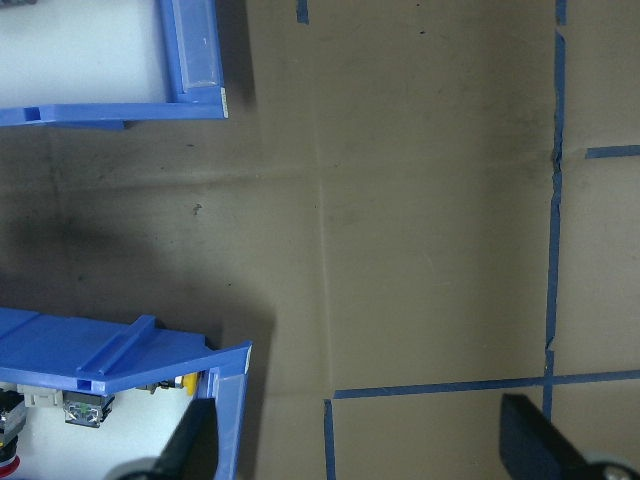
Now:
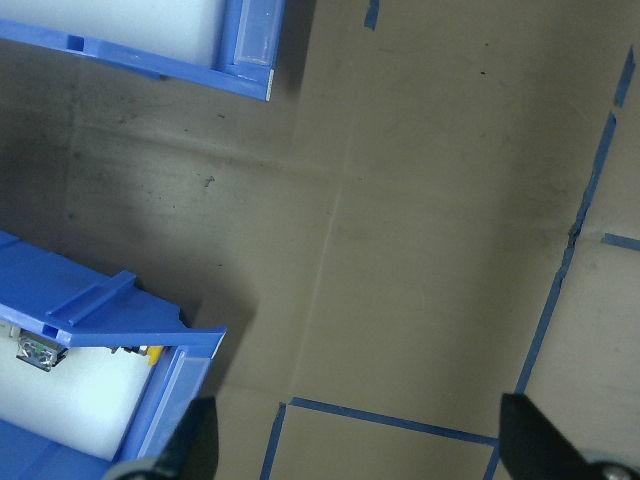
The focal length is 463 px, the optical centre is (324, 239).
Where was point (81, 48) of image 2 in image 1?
[38, 117]
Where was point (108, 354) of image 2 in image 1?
[149, 397]
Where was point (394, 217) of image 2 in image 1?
[379, 192]
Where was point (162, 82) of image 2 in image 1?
[127, 130]
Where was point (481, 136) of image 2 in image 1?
[438, 92]
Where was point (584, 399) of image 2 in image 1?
[616, 315]
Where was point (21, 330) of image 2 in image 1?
[62, 395]
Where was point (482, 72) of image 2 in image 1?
[421, 32]
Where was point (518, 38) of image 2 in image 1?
out of view
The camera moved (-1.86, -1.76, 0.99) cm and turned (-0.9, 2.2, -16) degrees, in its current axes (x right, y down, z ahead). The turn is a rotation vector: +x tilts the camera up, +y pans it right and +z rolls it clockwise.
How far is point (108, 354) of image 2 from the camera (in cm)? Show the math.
Match in image 1: (149, 397)
Lens distortion: small
Without the rotation = (149, 397) rotated by (0.9, -2.2, 16) degrees = (93, 334)
Parallax in y = 334 − 354 = -20 px
Pixels from centre = 334 − 239 = 95 px
Depth = (focal length × move down − pixels from centre × move ahead) / parallax = (463 × (-1.76) − 95 × 0.99) / (-20) = (-814.88 − 94.05) / (-20) = -908.93 / (-20) = 45.4 cm
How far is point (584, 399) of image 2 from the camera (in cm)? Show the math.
Match in image 1: (616, 315)
Lens distortion: small
Without the rotation = (616, 315) rotated by (0.9, -2.2, 16) degrees = (561, 379)
Parallax in x = 561 − 584 = -23 px
Pixels from centre = 561 − 324 = 237 px
Depth = (focal length × move right − pixels from centre × move ahead) / parallax = (463 × (-1.86) − 237 × 0.99) / (-23) = (-861.18 − 234.63) / (-23) = -1095.81 / (-23) = 47.6 cm
